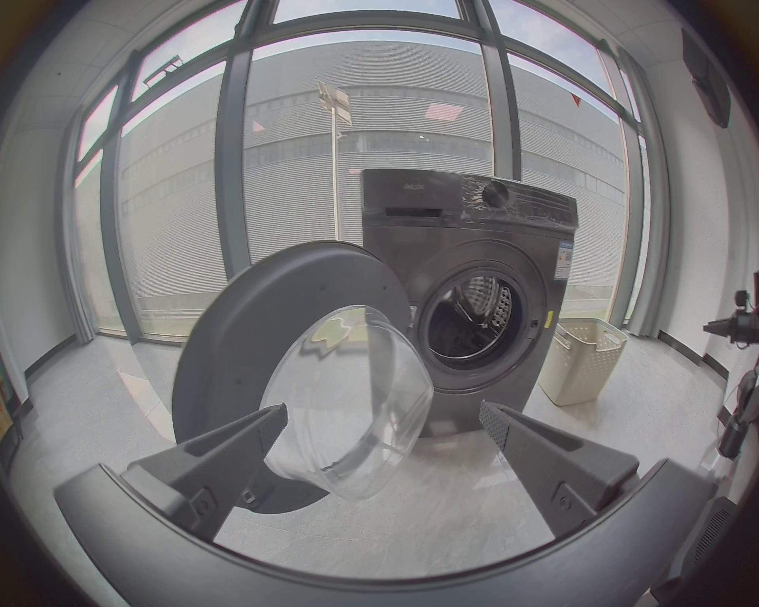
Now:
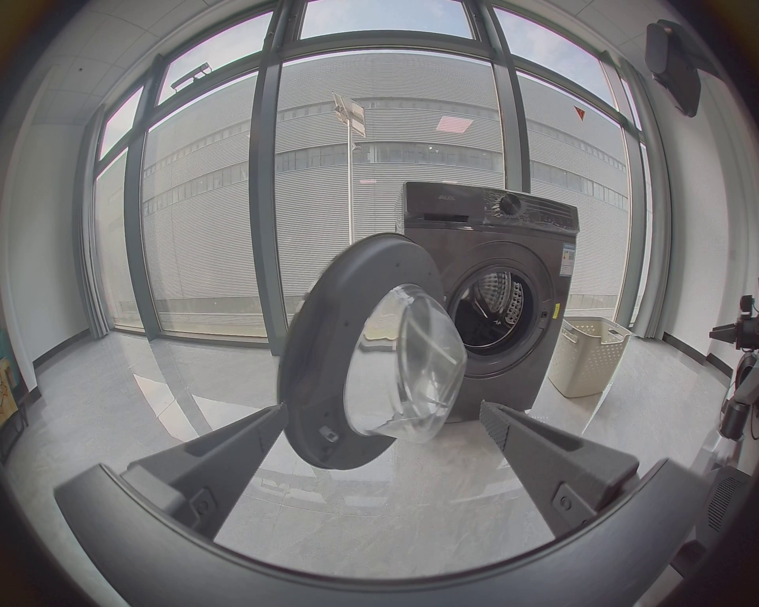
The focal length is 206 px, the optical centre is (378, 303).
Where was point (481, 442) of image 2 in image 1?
[461, 459]
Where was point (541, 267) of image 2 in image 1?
[533, 269]
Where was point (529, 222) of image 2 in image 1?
[519, 217]
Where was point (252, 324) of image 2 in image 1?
hidden
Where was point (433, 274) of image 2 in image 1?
[390, 286]
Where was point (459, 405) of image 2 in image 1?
[437, 420]
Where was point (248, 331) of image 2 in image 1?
hidden
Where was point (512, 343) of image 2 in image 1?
[497, 355]
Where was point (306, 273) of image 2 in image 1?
hidden
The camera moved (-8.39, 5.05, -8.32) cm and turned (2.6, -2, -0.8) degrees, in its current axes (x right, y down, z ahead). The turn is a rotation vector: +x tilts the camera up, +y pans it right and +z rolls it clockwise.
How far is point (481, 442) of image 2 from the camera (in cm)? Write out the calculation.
Same point in image 1: (461, 459)
Lens distortion: too large to triangulate
Estimated depth: about 61.3 cm
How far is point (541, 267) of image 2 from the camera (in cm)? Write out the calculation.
Same point in image 1: (533, 269)
Lens distortion: too large to triangulate
Estimated depth: about 52.3 cm
